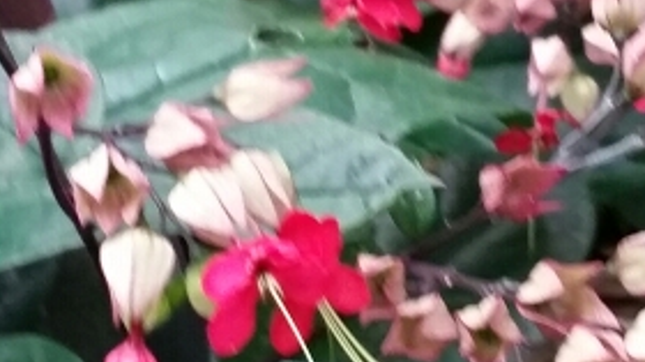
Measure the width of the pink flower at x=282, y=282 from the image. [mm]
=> Approximately 23 mm.
